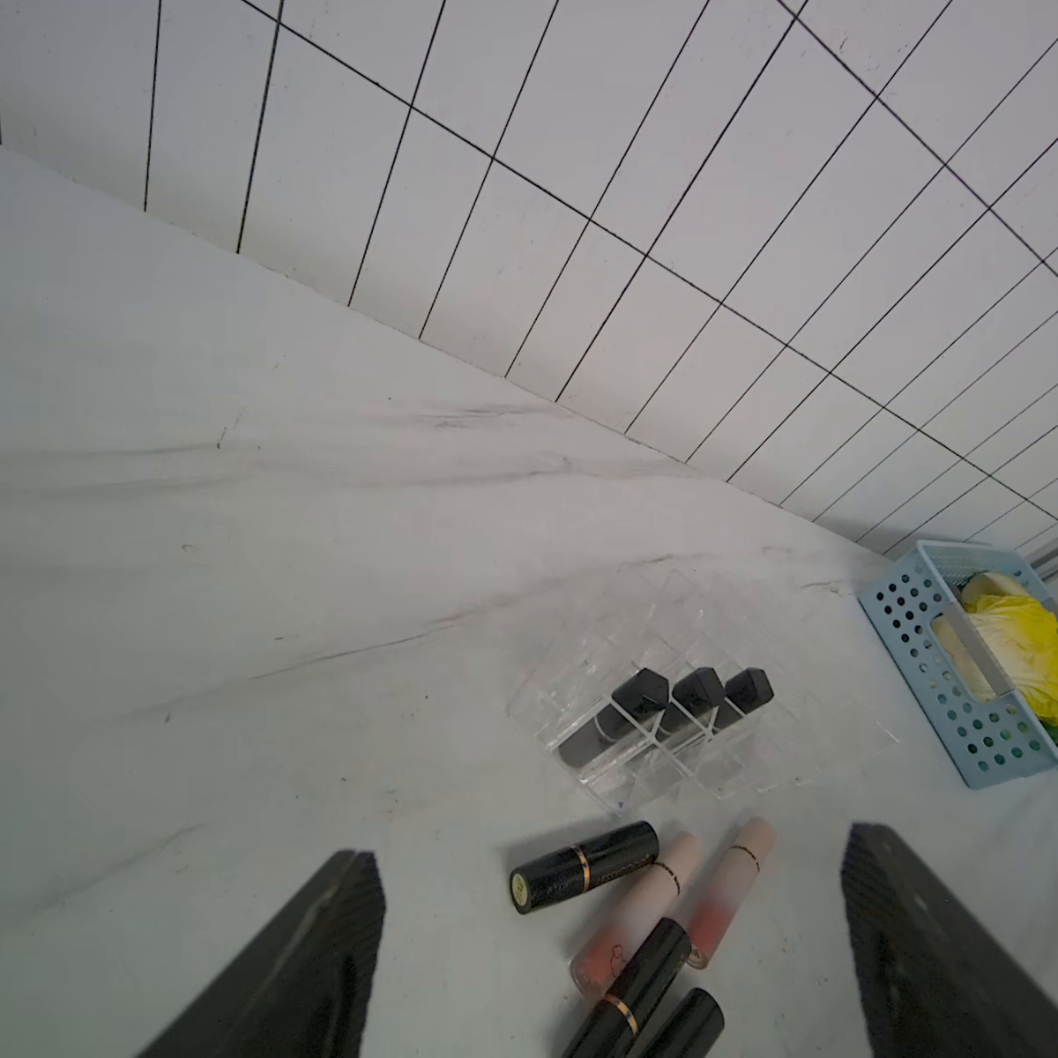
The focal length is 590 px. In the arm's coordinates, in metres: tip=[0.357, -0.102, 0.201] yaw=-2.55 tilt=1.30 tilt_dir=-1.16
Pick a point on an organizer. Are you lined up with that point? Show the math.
Organizer: pixel (626, 605)
Going straight down, the gripper lands at: (291, 1025)
Gap right in the image ≈ 0.151 m
Gap up in the image ≈ 0.229 m
Image right, in the arm's axes = (cos(yaw), sin(yaw)) = (cos(-2.55), sin(-2.55)) = (-0.830, -0.558)
Image up, in the arm's axes = (-sin(yaw), cos(yaw)) = (0.558, -0.830)
Move = gap right × image right + gap up × image up = 0.151 × (-0.830, -0.558) + 0.229 × (0.558, -0.830) = (0.002, -0.274) m
New position = tip + move = (0.357, -0.102) + (0.002, -0.274) = (0.359, -0.376) m
Distance to move = √(0.002² + (-0.274)²) = 0.274 m
Lined up (within 0.02 m)? 0.274 ≥ 0.02, so no
